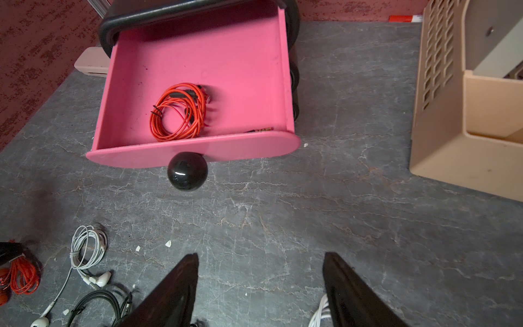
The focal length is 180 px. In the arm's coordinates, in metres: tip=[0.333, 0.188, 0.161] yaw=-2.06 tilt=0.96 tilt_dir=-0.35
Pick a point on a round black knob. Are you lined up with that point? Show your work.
Round black knob: pixel (188, 170)
Going straight down, the gripper lands at: (283, 263)
Gap right in the picture ≈ -0.056 m
Gap up in the picture ≈ 0.058 m
Picture right, in the arm's axes = (cos(yaw), sin(yaw)) = (cos(-2.06), sin(-2.06)) = (-0.470, -0.883)
Picture up, in the arm's axes = (-sin(yaw), cos(yaw)) = (0.883, -0.470)
Move = gap right · picture right + gap up · picture up = -0.056 · (-0.470, -0.883) + 0.058 · (0.883, -0.470) = (0.078, 0.022) m
Target = tip + move = (0.333, 0.188) + (0.078, 0.022) = (0.411, 0.210) m
Distance to move = √(0.078² + 0.022²) = 0.081 m
Lined up (within 0.02 m)? 0.081 ≥ 0.02, so no
